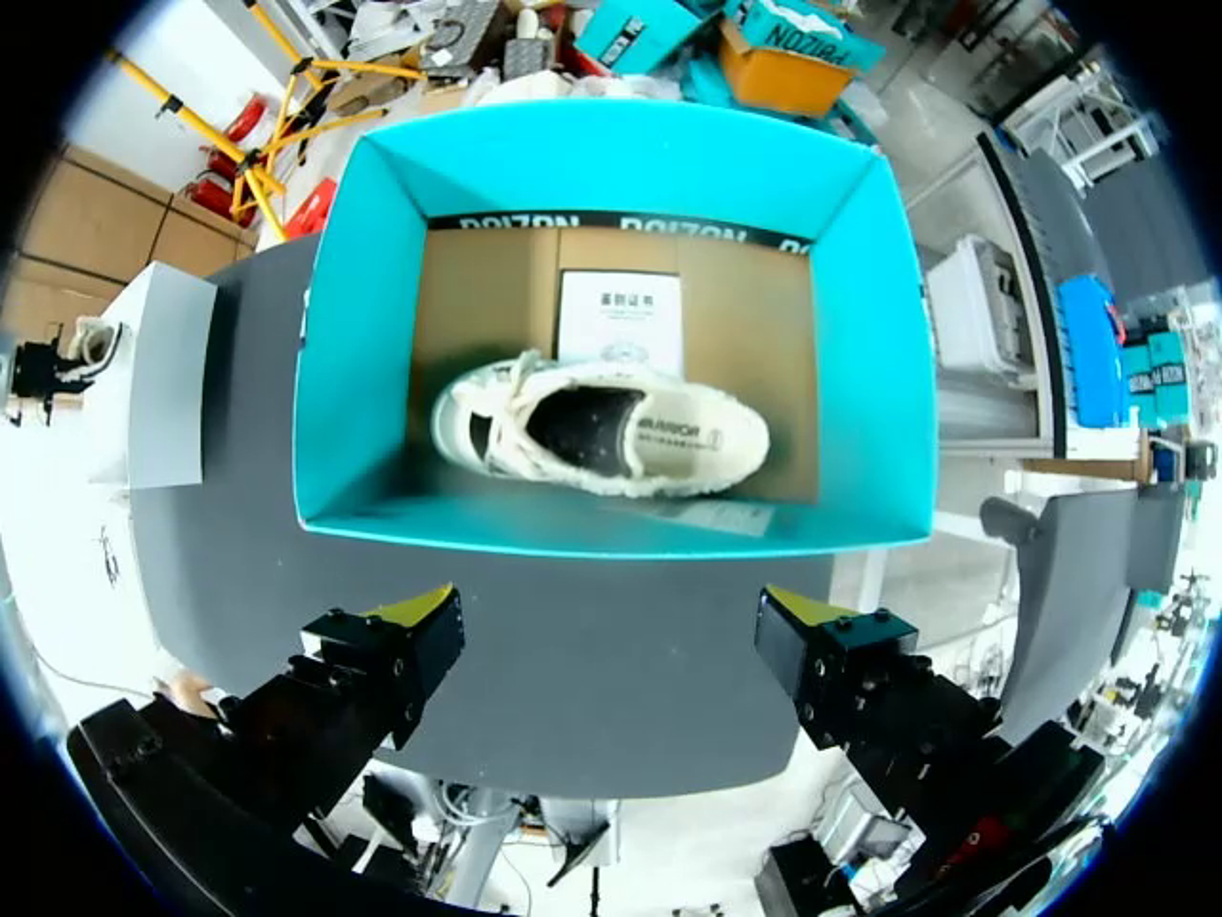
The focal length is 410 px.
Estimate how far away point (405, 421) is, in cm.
33.5
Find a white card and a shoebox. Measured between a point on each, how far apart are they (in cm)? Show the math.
White card: at (617, 314), depth ~ 34.6 cm
Shoebox: at (447, 253), depth ~ 33.8 cm
Difference across the image ~ 18.1 cm
Depth difference = 34.6 - 33.8 = 0.8 cm
Total distance = sqrt(difference across the image**2 + depth difference**2) = sqrt(18.1**2 + 0.8**2) = 18.1 cm
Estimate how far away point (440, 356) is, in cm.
34.1
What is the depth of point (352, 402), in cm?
24.8
